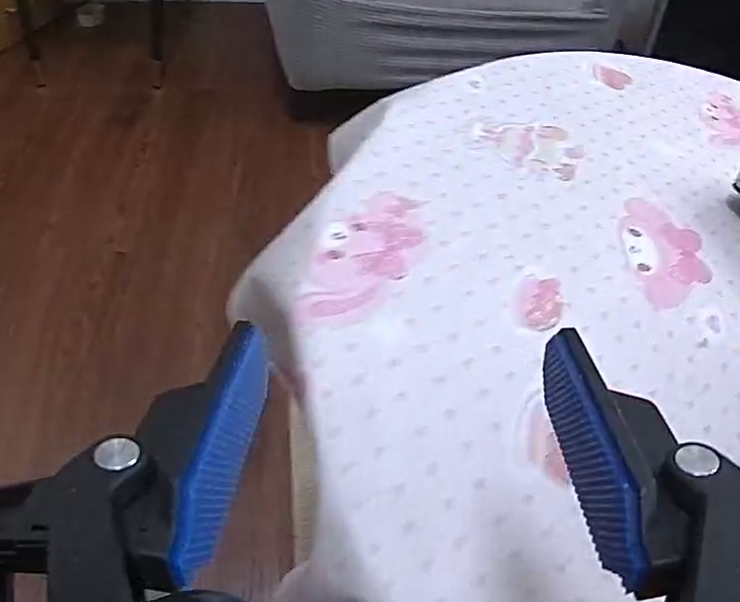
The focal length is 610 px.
(1) Depth to the spot at pixel (158, 371), please.
Solution: 791 mm
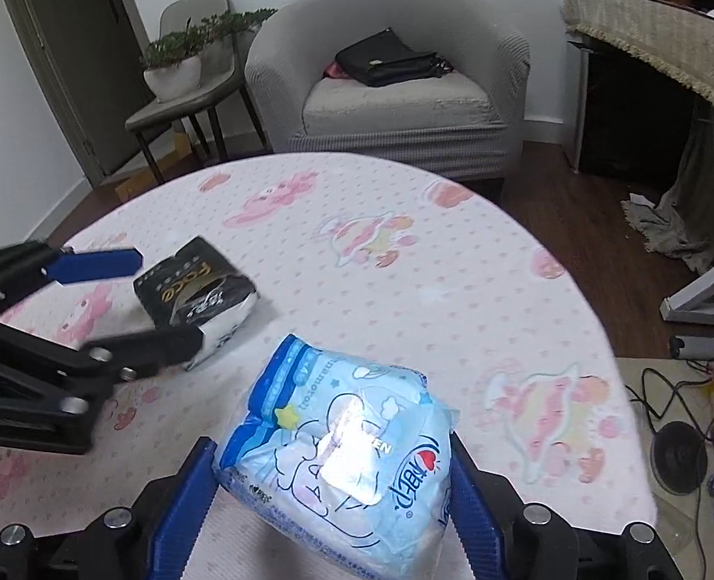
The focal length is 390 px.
(2) Depth to the spot at pixel (262, 541), please.
Solution: 118 mm
